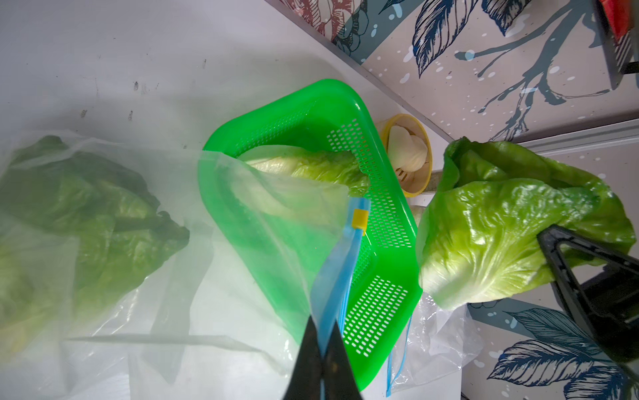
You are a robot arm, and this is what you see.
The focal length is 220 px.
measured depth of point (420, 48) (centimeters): 48
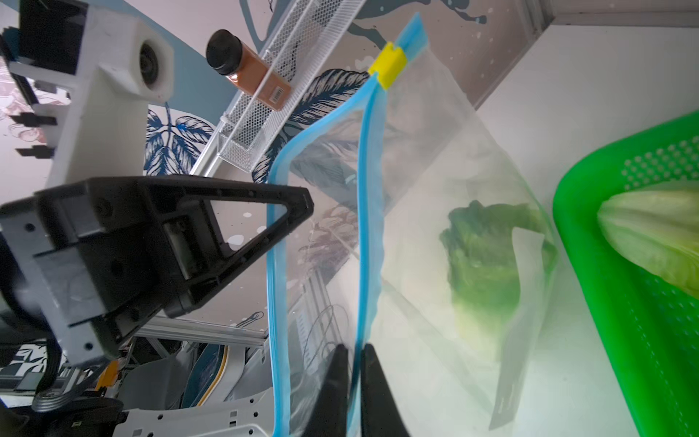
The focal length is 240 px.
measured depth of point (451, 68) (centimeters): 52
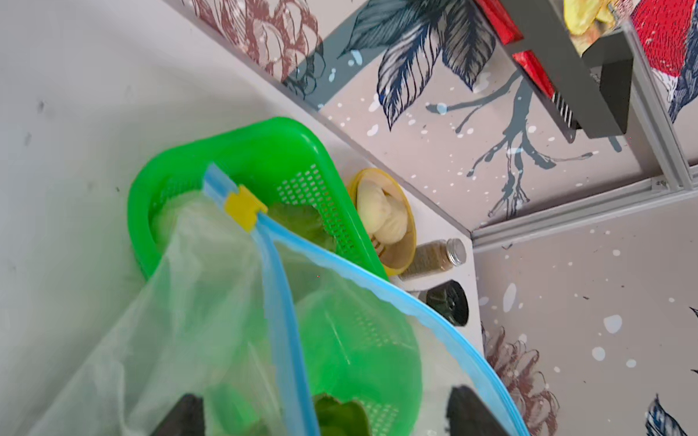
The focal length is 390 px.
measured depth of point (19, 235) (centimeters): 32
